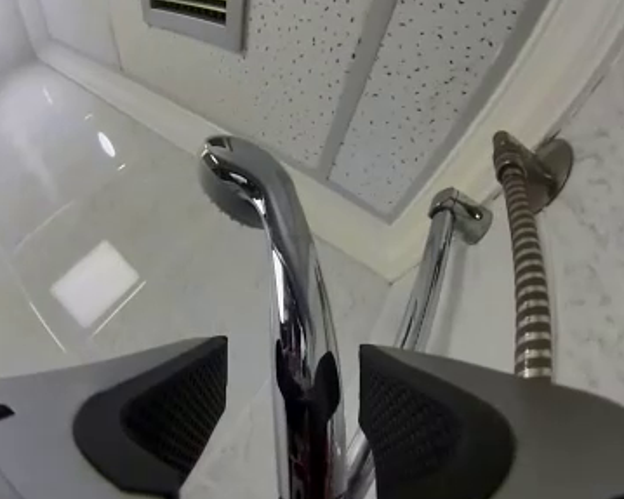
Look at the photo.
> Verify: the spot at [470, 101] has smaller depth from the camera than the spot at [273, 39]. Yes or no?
yes
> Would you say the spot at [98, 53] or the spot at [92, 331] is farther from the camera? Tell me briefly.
Farther: the spot at [98, 53]
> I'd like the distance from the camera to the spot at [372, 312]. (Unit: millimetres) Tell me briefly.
Approximately 435 millimetres.
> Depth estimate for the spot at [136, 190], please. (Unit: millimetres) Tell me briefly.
Close to 425 millimetres.
